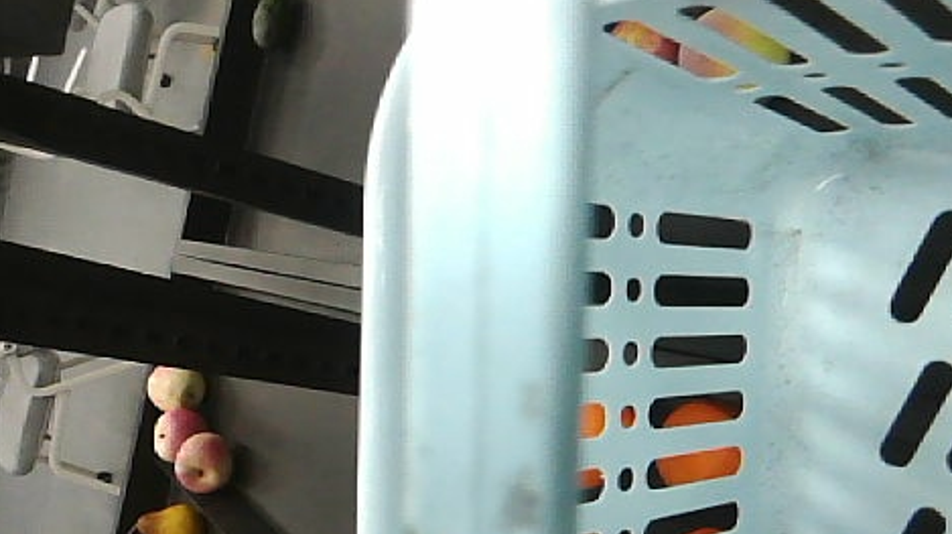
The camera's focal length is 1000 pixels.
the apple at x=201, y=465 depth estimate	5 feet
